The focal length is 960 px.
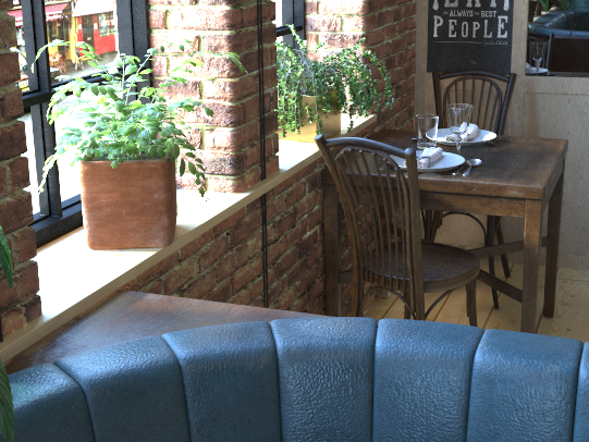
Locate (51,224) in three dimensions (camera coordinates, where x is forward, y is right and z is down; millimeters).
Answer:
(2249, -568, 9)

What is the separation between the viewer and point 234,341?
1684 mm

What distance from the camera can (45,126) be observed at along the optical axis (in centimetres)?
225

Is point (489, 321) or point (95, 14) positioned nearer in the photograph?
point (95, 14)

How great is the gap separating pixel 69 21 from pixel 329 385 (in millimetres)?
1177

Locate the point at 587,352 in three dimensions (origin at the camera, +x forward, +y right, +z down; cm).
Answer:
(161, 49, 22)

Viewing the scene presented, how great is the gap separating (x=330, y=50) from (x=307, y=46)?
0.31ft

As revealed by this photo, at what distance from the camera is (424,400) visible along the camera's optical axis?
1639 millimetres

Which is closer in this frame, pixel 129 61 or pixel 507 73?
pixel 129 61

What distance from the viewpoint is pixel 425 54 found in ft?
14.3

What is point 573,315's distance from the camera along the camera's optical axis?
12.7ft

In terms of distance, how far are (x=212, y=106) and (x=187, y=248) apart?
43cm

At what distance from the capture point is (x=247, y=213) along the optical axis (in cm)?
271

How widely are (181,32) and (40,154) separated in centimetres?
55

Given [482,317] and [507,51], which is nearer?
[482,317]

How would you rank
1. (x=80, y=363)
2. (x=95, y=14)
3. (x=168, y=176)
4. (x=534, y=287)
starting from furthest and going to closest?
(x=534, y=287)
(x=95, y=14)
(x=168, y=176)
(x=80, y=363)

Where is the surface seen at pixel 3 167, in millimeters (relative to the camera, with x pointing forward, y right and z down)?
(1674, -508, -94)

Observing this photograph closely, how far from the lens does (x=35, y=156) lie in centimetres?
224

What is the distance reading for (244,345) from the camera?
5.49 ft

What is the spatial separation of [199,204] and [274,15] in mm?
622

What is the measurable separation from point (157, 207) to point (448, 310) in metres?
2.06

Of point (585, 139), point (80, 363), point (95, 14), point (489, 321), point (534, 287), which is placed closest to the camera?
point (80, 363)

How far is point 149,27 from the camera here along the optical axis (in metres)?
2.59
